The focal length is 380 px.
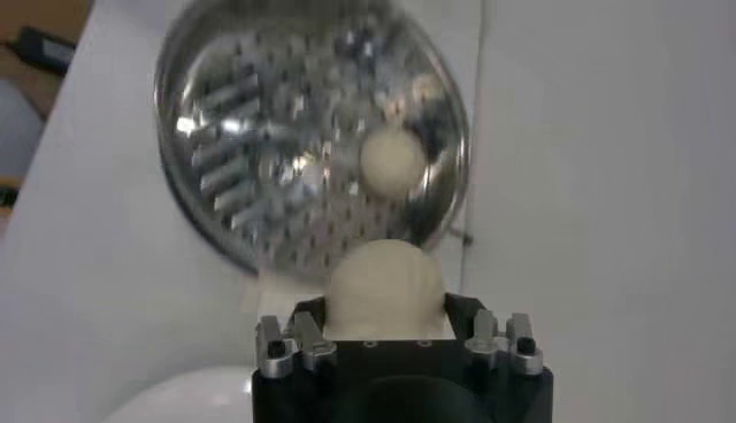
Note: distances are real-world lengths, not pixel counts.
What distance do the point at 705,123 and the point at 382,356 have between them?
42.3cm

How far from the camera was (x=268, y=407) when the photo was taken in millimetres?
130

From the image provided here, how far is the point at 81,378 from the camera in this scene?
40.3cm

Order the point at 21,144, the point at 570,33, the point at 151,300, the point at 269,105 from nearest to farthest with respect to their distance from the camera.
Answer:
the point at 269,105 < the point at 151,300 < the point at 570,33 < the point at 21,144

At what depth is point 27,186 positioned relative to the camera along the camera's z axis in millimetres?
415

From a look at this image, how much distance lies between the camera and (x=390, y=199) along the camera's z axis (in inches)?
16.70

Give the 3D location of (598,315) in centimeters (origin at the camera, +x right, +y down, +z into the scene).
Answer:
(25.4, 10.8, 41.9)

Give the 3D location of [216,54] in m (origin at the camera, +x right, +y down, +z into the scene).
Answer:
(-0.151, -0.161, 0.370)

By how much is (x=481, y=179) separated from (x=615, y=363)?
354mm

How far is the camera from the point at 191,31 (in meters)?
0.320

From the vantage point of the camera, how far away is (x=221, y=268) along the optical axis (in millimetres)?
481

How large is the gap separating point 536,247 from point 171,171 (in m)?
0.449

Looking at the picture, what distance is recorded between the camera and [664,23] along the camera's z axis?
0.435 meters

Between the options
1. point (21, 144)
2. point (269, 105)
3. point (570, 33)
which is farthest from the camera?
point (21, 144)

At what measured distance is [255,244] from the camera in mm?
363

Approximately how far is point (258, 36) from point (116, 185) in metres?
0.246

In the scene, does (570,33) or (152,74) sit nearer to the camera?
(152,74)

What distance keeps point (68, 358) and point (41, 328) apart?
4.2cm

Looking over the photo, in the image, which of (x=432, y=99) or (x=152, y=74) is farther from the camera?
(x=152, y=74)

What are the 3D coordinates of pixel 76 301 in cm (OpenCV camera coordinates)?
(-32.5, 9.2, 41.4)

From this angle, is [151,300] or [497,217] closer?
[151,300]

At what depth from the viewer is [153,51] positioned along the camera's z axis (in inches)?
19.48

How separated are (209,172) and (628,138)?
464 mm
